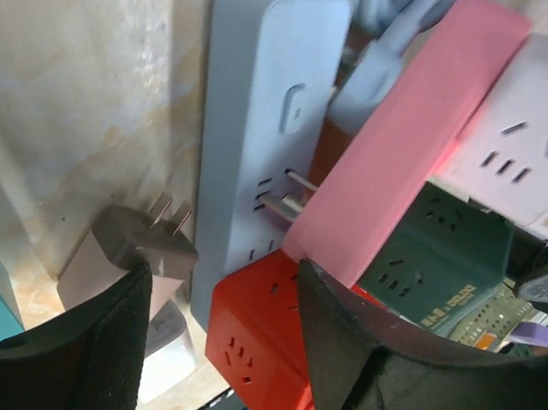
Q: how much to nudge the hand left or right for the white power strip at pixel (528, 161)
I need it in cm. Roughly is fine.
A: right: 11
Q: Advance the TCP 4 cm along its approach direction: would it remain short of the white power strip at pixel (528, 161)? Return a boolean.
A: false
